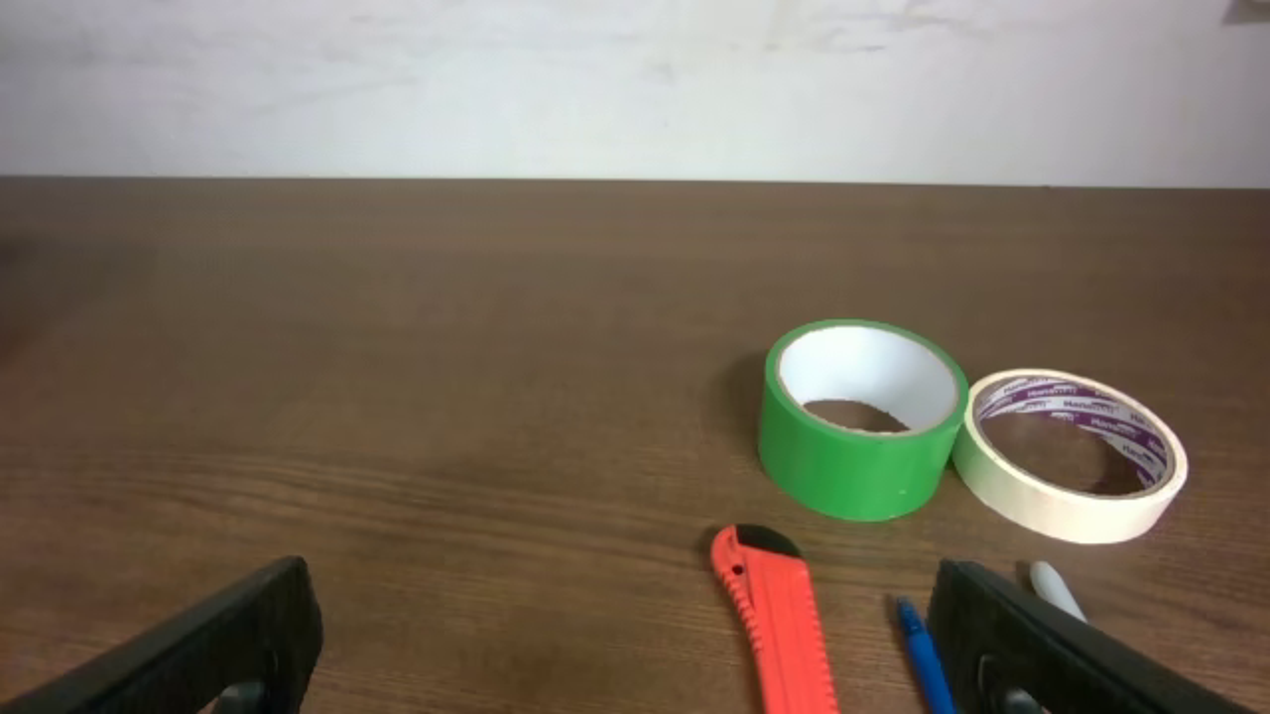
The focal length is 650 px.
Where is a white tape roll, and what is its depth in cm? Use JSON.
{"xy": [1078, 516], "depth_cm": 26.8}
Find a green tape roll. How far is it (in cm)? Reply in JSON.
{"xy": [862, 475], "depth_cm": 27.3}
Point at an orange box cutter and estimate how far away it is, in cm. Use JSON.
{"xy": [757, 558], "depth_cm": 26.1}
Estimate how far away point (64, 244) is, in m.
0.573
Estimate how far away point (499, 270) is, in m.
0.490
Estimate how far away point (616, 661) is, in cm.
24.6
